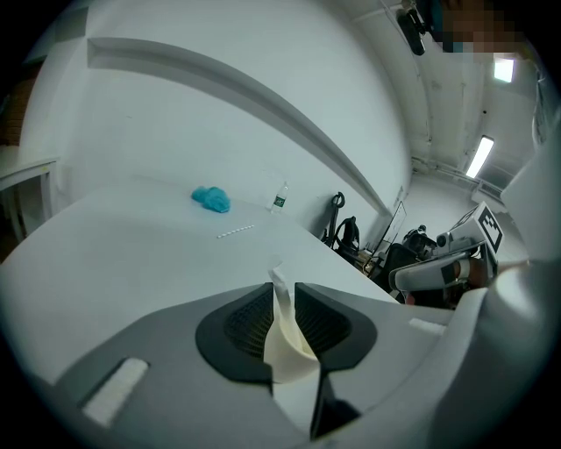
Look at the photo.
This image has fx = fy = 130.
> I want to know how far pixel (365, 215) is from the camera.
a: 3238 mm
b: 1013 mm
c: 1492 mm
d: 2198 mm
d
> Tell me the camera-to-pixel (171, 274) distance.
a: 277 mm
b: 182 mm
b
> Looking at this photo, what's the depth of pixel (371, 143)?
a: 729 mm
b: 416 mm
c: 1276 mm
c
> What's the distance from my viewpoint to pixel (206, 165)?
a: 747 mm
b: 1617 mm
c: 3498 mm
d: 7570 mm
a
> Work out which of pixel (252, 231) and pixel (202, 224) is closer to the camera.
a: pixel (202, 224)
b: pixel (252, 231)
a
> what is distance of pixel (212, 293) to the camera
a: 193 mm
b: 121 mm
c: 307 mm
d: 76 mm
a
